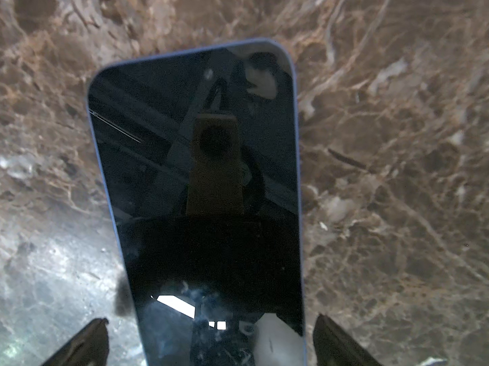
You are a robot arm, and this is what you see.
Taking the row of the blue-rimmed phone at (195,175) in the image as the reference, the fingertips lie below it.
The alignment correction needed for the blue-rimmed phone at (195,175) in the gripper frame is 0.5 centimetres to the left and 5.5 centimetres up.
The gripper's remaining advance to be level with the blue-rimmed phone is 2.4 centimetres.
